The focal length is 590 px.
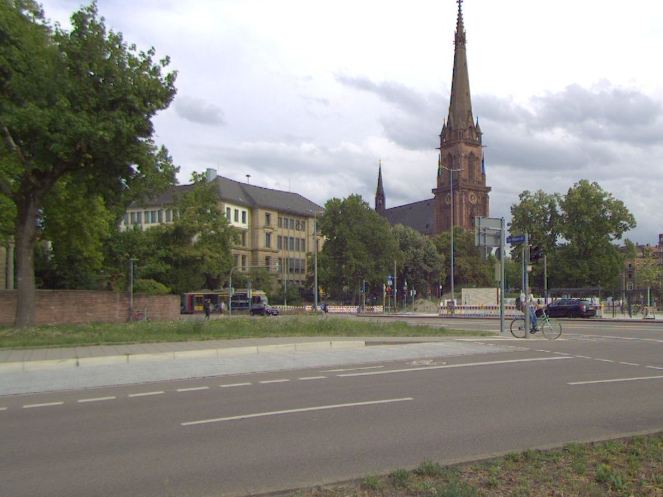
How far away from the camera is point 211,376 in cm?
1096

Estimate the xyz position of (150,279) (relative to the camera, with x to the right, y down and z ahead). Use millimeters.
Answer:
(-14669, 2562, 50530)

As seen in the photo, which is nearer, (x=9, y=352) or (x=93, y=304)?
(x=9, y=352)

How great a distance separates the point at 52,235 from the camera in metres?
40.4

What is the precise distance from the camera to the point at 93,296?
4293 cm

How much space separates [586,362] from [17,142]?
20.3 metres

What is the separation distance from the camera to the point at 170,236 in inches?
2384

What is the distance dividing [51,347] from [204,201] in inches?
2075

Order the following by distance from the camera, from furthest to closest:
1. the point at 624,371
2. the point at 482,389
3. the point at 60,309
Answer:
the point at 60,309 → the point at 624,371 → the point at 482,389

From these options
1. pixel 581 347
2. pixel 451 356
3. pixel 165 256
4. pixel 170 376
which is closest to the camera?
pixel 170 376

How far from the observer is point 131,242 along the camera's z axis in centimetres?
6060

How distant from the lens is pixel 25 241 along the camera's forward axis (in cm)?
2042

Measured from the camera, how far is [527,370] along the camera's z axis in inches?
400

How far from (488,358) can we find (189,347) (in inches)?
281

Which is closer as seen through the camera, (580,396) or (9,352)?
(580,396)

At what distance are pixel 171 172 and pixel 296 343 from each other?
50.9 metres

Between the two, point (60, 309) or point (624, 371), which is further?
point (60, 309)

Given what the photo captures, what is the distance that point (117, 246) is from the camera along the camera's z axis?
6094 cm

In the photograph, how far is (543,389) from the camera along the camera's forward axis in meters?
8.12

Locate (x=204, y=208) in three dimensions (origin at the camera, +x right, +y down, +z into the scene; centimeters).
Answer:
(-1387, -415, 6776)

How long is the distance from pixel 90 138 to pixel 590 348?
15.3 metres

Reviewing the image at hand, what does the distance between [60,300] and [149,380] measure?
1297 inches

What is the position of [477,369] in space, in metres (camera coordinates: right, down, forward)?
(2.70, 2.14, 10.47)
